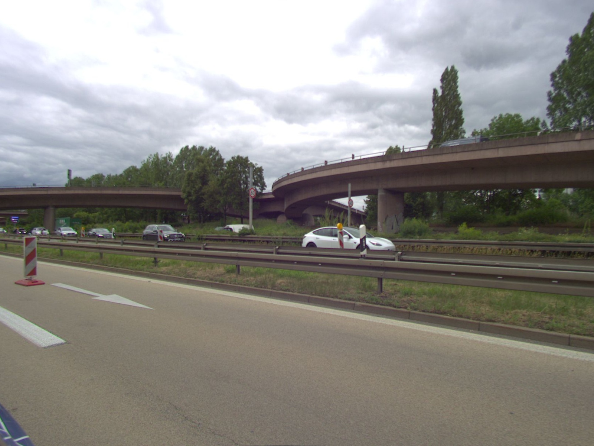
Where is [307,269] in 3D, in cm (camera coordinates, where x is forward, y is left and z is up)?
(772, -22, -94)

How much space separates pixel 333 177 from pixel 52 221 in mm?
57178

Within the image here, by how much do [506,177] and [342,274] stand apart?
86.6 ft

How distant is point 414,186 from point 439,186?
2463 mm

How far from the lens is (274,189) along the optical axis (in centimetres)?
6215

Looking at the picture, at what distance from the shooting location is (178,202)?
247 feet

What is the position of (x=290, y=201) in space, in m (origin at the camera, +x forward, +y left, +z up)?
(60.88, 1.08, 3.48)

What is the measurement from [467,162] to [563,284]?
89.8 feet

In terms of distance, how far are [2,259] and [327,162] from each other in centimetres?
3351

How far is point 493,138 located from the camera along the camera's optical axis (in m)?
31.6

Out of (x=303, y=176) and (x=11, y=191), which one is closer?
(x=303, y=176)

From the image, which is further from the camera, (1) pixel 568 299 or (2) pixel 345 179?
(2) pixel 345 179

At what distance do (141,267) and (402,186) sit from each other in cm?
2916

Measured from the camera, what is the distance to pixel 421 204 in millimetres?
54154

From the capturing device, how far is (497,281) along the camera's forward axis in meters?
5.58

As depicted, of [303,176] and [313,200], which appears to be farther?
[313,200]

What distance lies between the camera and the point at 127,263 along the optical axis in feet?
41.6

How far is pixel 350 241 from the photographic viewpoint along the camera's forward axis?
1610cm

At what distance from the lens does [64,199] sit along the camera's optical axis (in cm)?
6900

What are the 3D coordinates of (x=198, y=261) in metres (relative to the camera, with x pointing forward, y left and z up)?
(10.22, 2.75, -1.04)

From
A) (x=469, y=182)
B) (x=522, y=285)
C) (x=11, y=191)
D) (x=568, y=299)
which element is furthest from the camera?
(x=11, y=191)

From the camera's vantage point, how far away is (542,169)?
27.1 m

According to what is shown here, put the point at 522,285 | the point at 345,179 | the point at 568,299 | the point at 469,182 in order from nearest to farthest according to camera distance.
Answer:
the point at 522,285 → the point at 568,299 → the point at 469,182 → the point at 345,179
